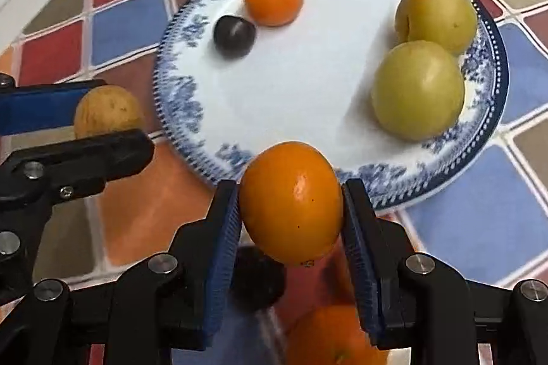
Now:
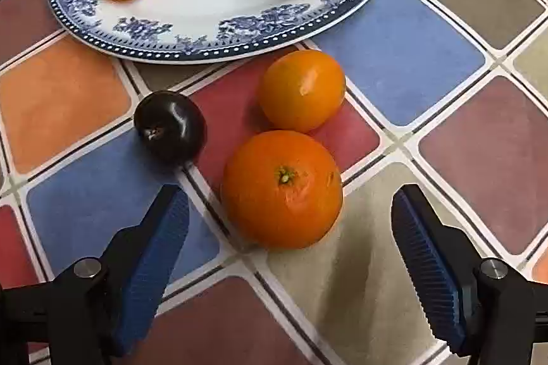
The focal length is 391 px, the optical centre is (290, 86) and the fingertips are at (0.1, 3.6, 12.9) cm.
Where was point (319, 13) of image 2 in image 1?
[412, 183]
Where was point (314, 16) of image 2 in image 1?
[407, 186]
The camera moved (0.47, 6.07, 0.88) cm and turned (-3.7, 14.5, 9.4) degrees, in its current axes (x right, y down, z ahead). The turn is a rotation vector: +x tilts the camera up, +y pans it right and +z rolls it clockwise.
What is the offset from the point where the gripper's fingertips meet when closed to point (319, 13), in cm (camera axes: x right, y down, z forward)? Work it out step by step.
In image 1: (412, 183)
Lens distortion: small
Without the rotation = (412, 183) rotated by (3.7, -14.5, -9.4) degrees = (320, 141)
Parallax in y = 141 - 13 = 128 px
Pixels from centre = 141 - 86 = 55 px
Depth = (focal length * move down - pixels from centre * move ahead) / parallax = (391 * 6.07 - 55 * 0.88) / 128 = (2373.37 - 48.4) / 128 = 2324.97 / 128 = 18.2 cm
Right of the camera = (x - centre x) * depth / focal length = (319 - 290) * 18.2 / 391 = 1.3 cm
Down from the camera = (y - centre y) * depth / focal length = (13 - 86) * 18.2 / 391 = -3.4 cm
Offset = (right, down, depth) - fingertips = (1.3, -3.4, 18.2) - (0.1, 3.6, 12.9) = (1.2, -7.0, 5.3) cm
Between the fingers? no
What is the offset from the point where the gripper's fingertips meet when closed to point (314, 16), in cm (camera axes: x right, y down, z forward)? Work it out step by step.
In image 1: (407, 186)
Lens distortion: small
Without the rotation = (407, 186) rotated by (3.7, -14.5, -9.4) degrees = (316, 144)
Parallax in y = 144 - 16 = 128 px
Pixels from centre = 144 - 86 = 58 px
Depth = (focal length * move down - pixels from centre * move ahead) / parallax = (391 * 6.07 - 58 * 0.88) / 128 = (2373.37 - 51.04) / 128 = 2322.33 / 128 = 18.1 cm
Right of the camera = (x - centre x) * depth / focal length = (314 - 290) * 18.1 / 391 = 1.1 cm
Down from the camera = (y - centre y) * depth / focal length = (16 - 86) * 18.1 / 391 = -3.2 cm
Offset = (right, down, depth) - fingertips = (1.1, -3.2, 18.1) - (0.1, 3.6, 12.9) = (1.0, -6.8, 5.2) cm
Between the fingers? no
